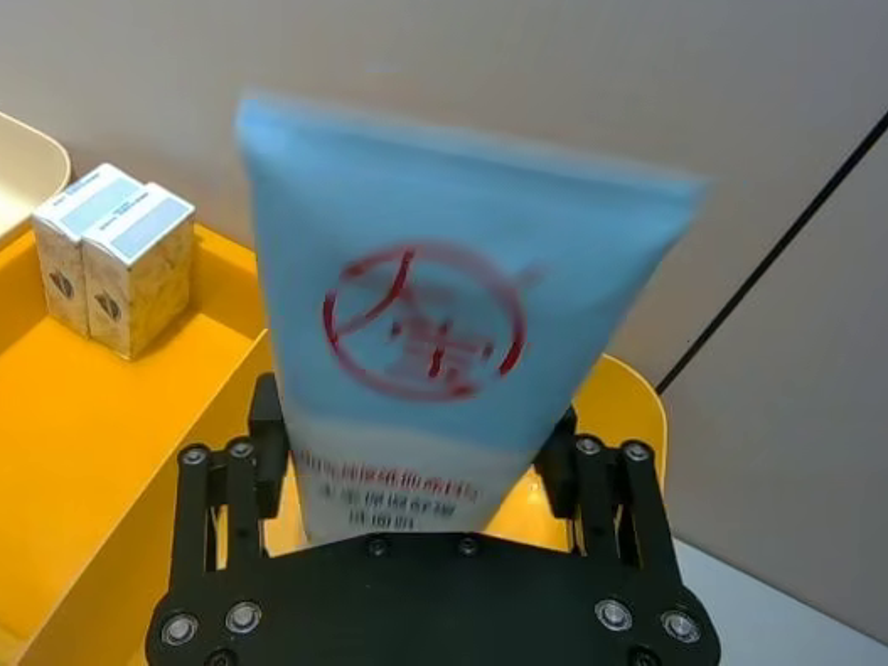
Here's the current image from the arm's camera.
A ruler laid along the white carton seen at [139, 252] would read about 109 mm.
The pale-blue-and-white squeeze tube seen at [454, 273] lies at roughly 100 mm from the camera.
A gripper closing on the white carton seen at [139, 252] needs an opening of about 66 mm.
The distance from the camera to the white carton seen at [139, 252] is 369 mm.
